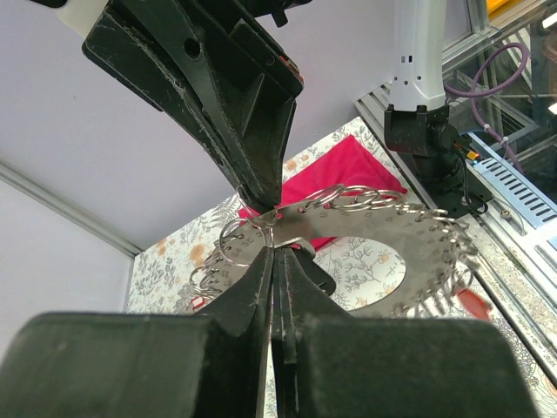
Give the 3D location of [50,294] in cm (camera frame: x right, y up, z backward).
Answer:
(-48.9, -17.3, -71.1)

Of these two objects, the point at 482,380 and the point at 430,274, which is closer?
the point at 482,380

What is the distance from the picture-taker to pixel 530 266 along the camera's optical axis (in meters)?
0.41

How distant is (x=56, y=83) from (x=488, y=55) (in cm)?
89.3

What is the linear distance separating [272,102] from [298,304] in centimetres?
13.7

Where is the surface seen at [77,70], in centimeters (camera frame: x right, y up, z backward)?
(-39.7, 28.0, -65.6)

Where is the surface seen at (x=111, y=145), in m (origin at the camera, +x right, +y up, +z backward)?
(-0.387, 0.155, -0.771)

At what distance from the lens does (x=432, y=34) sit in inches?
16.19

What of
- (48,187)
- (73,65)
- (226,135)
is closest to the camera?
(226,135)

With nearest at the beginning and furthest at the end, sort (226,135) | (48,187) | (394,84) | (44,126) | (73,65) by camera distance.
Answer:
(226,135), (394,84), (73,65), (44,126), (48,187)

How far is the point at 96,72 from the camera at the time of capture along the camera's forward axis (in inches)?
26.13

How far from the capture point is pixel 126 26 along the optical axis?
156mm

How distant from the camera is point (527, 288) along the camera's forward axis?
40.4cm

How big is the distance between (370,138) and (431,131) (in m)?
0.26

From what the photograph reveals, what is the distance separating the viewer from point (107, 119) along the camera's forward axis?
0.73 metres

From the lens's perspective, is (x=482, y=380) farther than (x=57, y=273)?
No

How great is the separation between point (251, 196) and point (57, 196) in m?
0.87

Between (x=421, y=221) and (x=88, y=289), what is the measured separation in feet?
2.77

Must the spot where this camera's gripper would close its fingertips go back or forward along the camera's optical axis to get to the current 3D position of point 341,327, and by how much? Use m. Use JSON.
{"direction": "back", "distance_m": 0.117}

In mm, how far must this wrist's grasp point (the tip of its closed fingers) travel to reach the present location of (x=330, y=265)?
443

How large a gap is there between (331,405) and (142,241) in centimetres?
103.6

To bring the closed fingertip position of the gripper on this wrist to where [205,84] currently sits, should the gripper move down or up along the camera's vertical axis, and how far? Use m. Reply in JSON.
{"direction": "up", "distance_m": 0.076}

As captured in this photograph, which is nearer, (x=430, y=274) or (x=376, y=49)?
(x=430, y=274)

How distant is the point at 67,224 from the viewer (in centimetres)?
84.1

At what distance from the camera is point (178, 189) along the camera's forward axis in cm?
88.4

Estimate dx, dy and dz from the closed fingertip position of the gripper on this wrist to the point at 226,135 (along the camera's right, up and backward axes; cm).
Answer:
(-2.0, 5.3, -0.1)

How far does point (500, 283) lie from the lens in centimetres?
42.3
